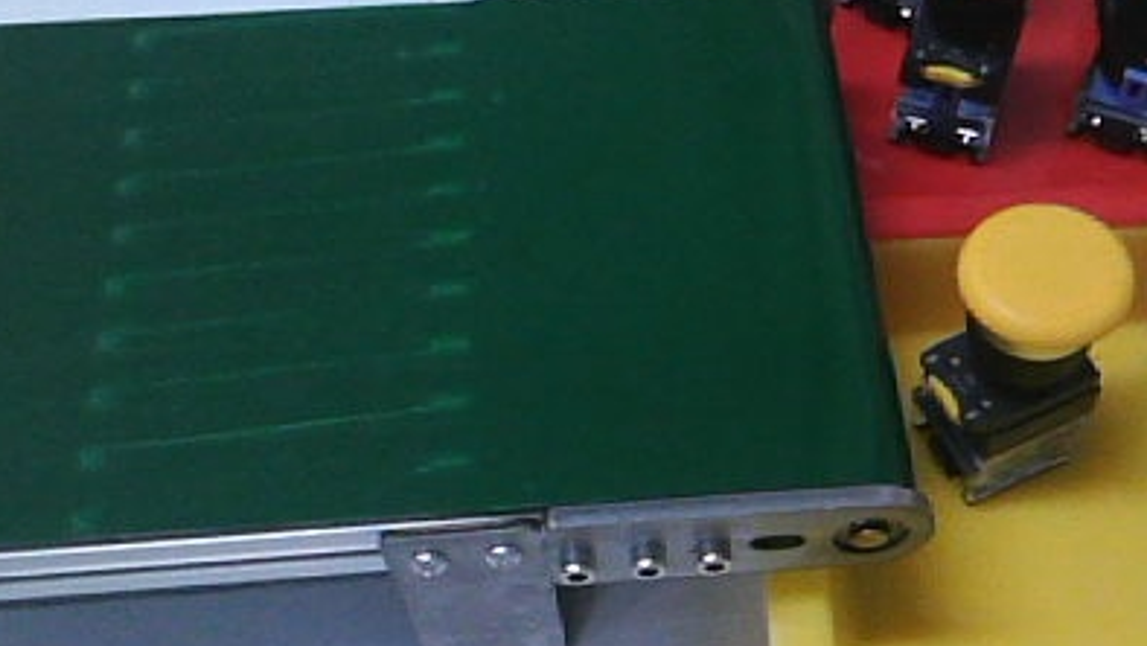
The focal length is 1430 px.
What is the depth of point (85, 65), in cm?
35.3
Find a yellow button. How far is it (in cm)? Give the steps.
Pixel: (1043, 269)
Edges: (970, 315), (1119, 240)
Span in the image = sqrt((1119 - 970)^2 + (315 - 240)^2) = 167 px
True span: about 3.7 cm
Depth = focal length * true span / span in the image = 1430 * 3.7 / 167 = 31.7 cm
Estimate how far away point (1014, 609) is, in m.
0.353
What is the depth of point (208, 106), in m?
0.347
